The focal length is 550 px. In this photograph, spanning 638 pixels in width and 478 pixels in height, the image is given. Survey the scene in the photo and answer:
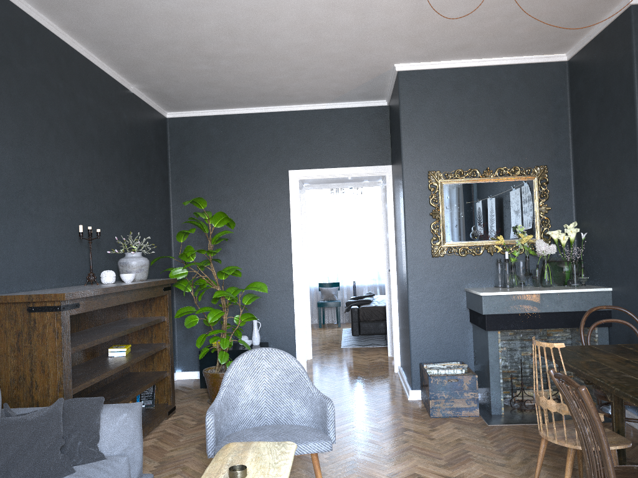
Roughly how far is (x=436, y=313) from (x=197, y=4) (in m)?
3.15

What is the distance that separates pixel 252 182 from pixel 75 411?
3.92 metres

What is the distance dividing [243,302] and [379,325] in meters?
3.14

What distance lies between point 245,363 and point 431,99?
122 inches

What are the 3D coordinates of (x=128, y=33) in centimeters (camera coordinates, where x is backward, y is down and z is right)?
(-404, -157, -140)

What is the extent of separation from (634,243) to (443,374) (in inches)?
66.6

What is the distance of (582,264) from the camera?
178 inches

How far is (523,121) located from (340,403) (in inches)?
117

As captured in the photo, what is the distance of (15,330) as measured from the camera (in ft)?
9.87

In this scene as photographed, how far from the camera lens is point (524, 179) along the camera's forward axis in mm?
4872

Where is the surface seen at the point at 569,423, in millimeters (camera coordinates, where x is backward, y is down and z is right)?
(-2903, 924, 1314)

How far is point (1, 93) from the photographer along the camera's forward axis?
324 centimetres

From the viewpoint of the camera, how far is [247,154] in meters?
6.19

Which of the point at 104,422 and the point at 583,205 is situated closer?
the point at 104,422

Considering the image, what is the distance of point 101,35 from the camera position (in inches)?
160

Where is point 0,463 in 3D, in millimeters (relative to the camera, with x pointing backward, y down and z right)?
(-2135, 836, -1229)

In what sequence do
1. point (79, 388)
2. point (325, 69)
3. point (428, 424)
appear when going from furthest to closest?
1. point (325, 69)
2. point (428, 424)
3. point (79, 388)

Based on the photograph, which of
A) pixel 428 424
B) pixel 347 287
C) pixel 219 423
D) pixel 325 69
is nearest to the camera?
pixel 219 423

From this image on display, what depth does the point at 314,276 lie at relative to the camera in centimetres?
1070

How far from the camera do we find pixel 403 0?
3708 mm

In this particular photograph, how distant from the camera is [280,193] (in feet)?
20.2

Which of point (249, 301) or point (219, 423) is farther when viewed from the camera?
point (249, 301)

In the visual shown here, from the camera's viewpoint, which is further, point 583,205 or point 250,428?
point 583,205
